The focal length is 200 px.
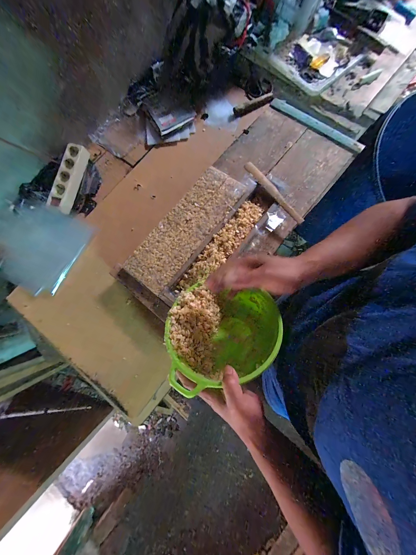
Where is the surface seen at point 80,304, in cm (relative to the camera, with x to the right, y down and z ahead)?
(-37.9, 8.0, 59.5)

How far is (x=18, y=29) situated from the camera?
0.494 metres

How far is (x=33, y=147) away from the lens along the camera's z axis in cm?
59.2

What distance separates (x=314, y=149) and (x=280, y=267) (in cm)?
52.3

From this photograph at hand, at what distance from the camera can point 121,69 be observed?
66.1 centimetres

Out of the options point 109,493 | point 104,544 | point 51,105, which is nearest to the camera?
point 51,105

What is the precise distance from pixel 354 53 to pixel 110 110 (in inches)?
33.54

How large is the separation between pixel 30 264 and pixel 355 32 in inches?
50.91

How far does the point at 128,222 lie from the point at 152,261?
0.793ft

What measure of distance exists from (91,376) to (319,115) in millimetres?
1060

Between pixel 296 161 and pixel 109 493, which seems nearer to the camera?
pixel 296 161

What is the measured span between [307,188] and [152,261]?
48.4 centimetres

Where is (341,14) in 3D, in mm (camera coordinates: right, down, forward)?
(452, -887, 677)

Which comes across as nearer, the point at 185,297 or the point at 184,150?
the point at 185,297

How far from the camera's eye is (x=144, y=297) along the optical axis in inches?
20.07

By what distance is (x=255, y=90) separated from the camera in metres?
0.710

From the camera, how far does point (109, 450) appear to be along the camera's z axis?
135.1 cm

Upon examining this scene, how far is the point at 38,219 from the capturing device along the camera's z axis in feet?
1.989

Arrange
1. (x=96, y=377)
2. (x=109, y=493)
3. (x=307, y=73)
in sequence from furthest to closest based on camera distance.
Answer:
1. (x=109, y=493)
2. (x=307, y=73)
3. (x=96, y=377)

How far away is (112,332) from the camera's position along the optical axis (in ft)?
1.874

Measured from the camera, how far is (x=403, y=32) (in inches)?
27.85

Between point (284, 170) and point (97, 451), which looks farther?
point (97, 451)

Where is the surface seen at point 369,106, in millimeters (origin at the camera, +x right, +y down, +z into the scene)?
(539, -569, 669)
